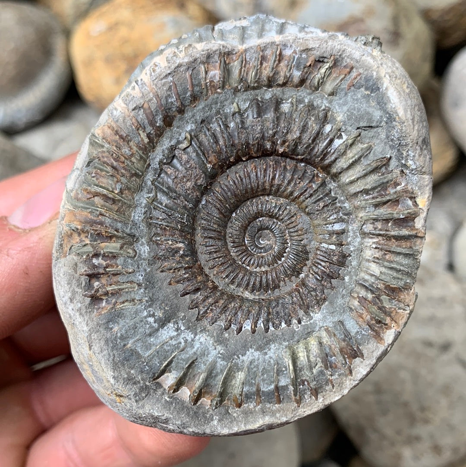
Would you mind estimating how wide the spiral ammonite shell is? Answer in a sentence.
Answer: Width-wise, the spiral ammonite shell comes in at 7.1 cm.
